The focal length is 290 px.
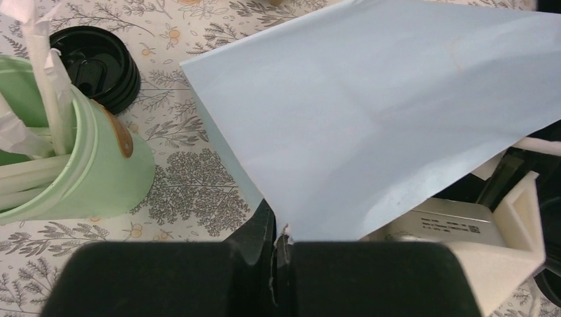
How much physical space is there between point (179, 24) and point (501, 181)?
0.378 meters

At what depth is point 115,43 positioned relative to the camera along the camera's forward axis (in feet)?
0.981

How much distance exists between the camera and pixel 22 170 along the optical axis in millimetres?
199

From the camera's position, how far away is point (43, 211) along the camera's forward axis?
0.576 ft

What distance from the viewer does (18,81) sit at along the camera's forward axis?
7.70 inches

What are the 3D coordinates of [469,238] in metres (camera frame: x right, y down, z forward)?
(0.070, 0.029, 0.106)

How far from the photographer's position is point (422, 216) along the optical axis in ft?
0.374

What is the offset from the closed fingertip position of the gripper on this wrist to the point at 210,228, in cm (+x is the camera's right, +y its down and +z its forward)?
(-8.0, 5.7, 17.5)

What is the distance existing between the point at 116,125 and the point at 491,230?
26.3 cm

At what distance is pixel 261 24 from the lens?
1.241 ft

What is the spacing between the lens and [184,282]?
0.104 ft

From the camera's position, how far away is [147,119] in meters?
0.336

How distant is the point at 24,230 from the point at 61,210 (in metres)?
0.160

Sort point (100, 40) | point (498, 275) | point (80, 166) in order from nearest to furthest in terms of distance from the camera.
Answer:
point (498, 275), point (80, 166), point (100, 40)

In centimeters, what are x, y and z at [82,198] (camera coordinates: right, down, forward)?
(-14.5, 2.7, 20.5)

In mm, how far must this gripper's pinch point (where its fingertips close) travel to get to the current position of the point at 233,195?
194

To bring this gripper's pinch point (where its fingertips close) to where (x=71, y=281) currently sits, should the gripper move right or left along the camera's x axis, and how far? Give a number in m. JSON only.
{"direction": "left", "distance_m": 0.022}

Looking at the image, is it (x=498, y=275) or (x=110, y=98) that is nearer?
(x=498, y=275)

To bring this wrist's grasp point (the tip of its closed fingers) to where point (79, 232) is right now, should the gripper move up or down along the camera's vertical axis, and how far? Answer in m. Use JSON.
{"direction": "down", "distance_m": 0.059}

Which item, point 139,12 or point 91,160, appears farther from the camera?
point 139,12

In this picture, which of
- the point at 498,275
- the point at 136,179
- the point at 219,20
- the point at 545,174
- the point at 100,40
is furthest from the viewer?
the point at 219,20

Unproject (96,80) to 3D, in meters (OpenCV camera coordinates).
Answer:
(-0.197, -0.086, 0.298)

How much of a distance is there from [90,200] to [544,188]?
0.283 metres

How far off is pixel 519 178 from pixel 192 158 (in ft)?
0.980

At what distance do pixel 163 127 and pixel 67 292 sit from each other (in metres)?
0.333

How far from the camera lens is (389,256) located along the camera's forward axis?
0.034 meters
